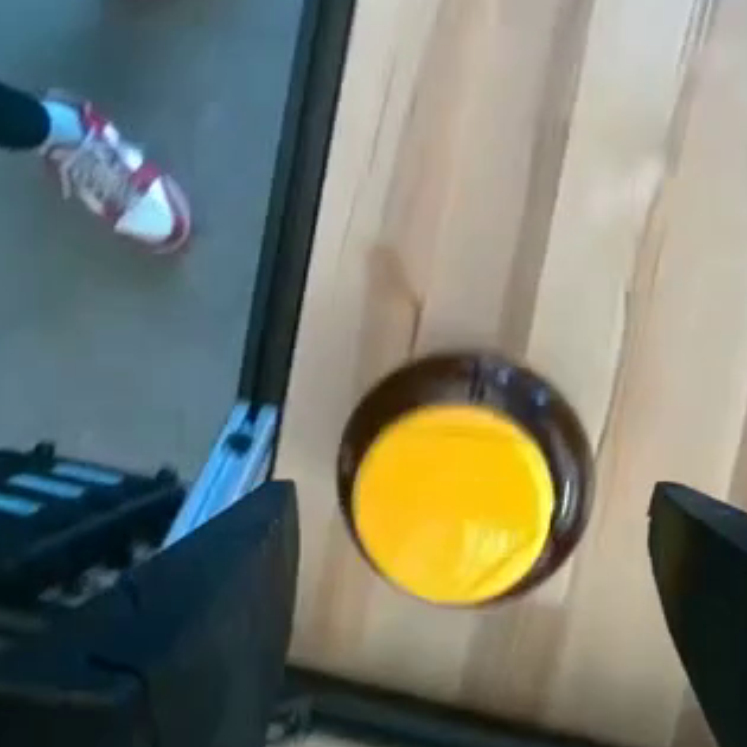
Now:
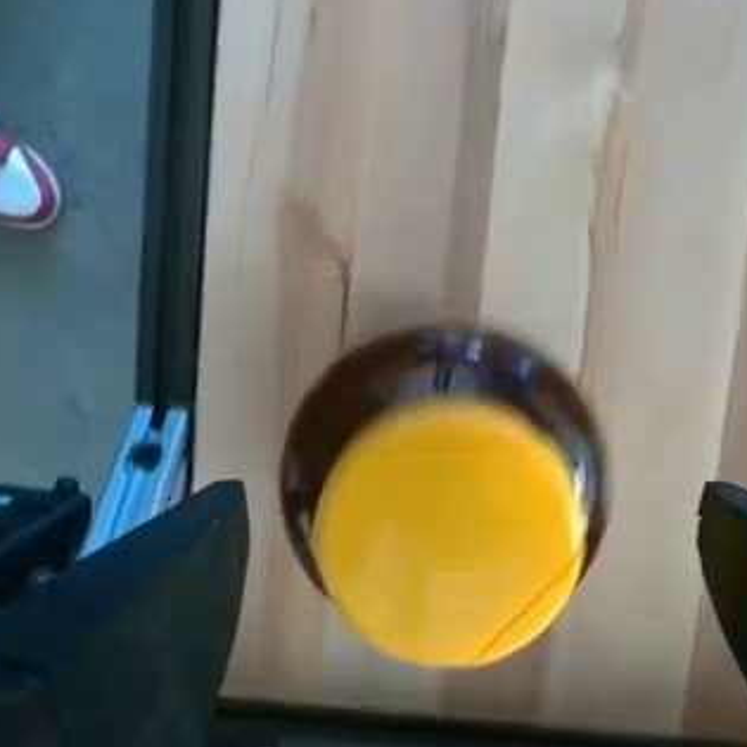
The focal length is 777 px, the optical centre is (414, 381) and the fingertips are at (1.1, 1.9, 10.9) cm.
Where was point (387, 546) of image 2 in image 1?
[404, 504]
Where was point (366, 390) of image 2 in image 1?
[411, 395]
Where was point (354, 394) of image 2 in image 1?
[401, 397]
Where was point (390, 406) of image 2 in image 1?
[418, 405]
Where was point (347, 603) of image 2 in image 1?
[373, 548]
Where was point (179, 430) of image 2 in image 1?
[268, 424]
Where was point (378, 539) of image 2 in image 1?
[398, 498]
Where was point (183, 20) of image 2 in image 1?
[312, 94]
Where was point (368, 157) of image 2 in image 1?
[446, 219]
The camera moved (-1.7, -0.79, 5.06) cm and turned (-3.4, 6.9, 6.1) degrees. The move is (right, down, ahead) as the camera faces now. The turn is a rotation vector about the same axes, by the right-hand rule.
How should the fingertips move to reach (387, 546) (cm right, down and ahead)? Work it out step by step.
Same point in image 1: (404, 504)
Lens distortion: small
Corrected for the turn = (404, 504) rotated by (3.4, -6.9, -6.1) degrees = (321, 463)
Disparity in y = 463 − 546 = -83 px
Pixels from centre = 463 − 381 = 82 px
Depth = (focal length × move down − pixels from centre × move ahead) ÷ disparity = (777 × (-0.79) − 82 × 5.06) ÷ (-83) = (-613.83 − 414.92) ÷ (-83) = -1028.75 ÷ (-83) = 12.4 cm
Right of the camera = (x − centre x) × depth ÷ focal length = (387 − 414) × 12.4 ÷ 777 = -0.4 cm
Down from the camera = (y − centre y) × depth ÷ focal length = (546 − 381) × 12.4 ÷ 777 = 2.6 cm
Offset = (right, down, depth) − fingertips = (-0.4, 2.6, 12.4) − (1.1, 1.9, 10.9) = (-1.5, 0.7, 1.5) cm
Would closing now pinch that exact spot? maybe
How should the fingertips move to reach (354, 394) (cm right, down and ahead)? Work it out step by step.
Same point in image 1: (401, 397)
Lens distortion: small
Corrected for the turn = (401, 397) rotated by (3.4, -6.9, -6.1) degrees = (306, 357)
Disparity in x = 306 − 354 = -48 px
Pixels from centre = 306 − 414 = -108 px
Depth = (focal length × move right − pixels from centre × move ahead) ÷ disparity = (777 × (-1.7) − (-108) × 5.06) ÷ (-48) = (-1320.9 − (-546.48)) ÷ (-48) = -774.42 ÷ (-48) = 16.1 cm
Right of the camera = (x − centre x) × depth ÷ focal length = (354 − 414) × 16.1 ÷ 777 = -1.2 cm
Down from the camera = (y − centre y) × depth ÷ focal length = (394 − 381) × 16.1 ÷ 777 = 0.3 cm
Offset = (right, down, depth) − fingertips = (-1.2, 0.3, 16.1) − (1.1, 1.9, 10.9) = (-2.3, -1.6, 5.2) cm
Would closing now pinch that exact spot? no
